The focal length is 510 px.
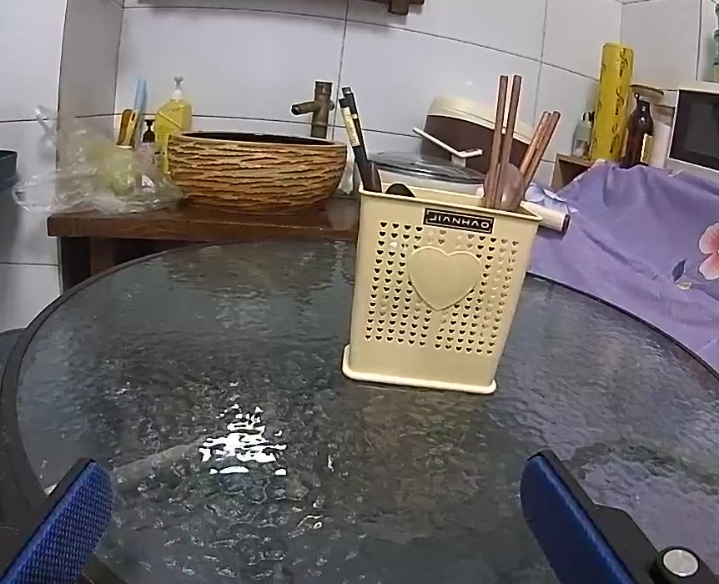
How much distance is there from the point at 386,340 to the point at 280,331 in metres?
0.130

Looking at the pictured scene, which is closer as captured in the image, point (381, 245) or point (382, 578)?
point (382, 578)

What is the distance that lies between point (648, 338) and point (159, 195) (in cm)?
87.6

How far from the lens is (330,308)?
0.575 m

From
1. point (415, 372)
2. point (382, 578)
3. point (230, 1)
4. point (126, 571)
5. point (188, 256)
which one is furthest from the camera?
point (230, 1)

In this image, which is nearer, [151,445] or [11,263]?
[151,445]

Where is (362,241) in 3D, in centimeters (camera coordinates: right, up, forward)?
(0.2, 3.8, 38.4)

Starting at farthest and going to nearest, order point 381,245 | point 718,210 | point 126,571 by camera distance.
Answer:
1. point 718,210
2. point 381,245
3. point 126,571

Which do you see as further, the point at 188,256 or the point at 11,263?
the point at 11,263

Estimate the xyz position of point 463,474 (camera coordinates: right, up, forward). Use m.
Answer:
(0.071, -0.120, 0.321)

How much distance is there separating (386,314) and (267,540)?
8.18 inches

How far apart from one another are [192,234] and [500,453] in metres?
0.713

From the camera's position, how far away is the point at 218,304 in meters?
0.543

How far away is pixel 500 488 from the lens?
12.14 inches

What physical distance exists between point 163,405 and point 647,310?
0.824 m

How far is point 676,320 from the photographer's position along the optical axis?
790 mm

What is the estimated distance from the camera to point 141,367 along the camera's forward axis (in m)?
0.389

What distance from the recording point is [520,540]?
26.3 centimetres

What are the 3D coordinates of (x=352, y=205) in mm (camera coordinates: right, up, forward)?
(-15, 200, 1178)

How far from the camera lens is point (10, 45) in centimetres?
73.9

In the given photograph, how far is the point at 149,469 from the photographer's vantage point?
0.279 meters

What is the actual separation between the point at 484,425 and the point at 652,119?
116.1 centimetres

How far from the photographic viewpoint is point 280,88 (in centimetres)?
126.1
